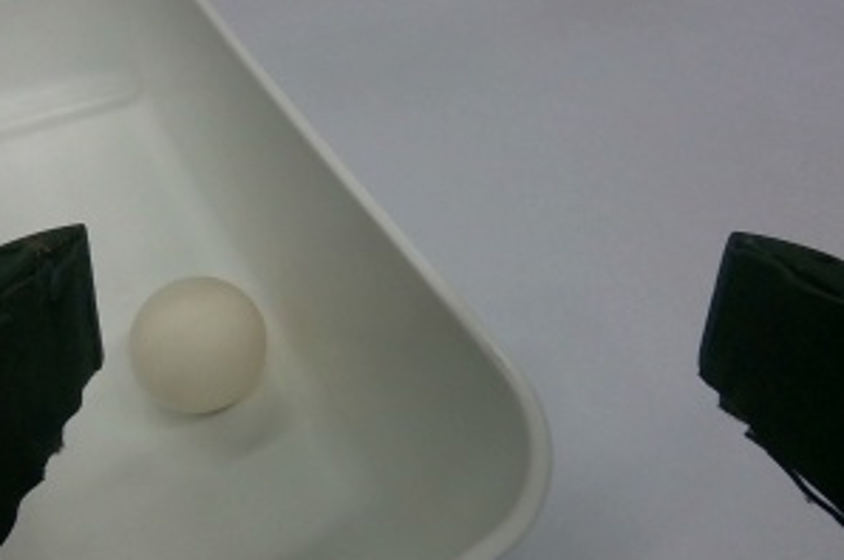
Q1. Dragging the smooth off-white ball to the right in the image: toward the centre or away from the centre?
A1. toward the centre

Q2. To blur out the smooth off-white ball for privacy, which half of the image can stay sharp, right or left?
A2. right

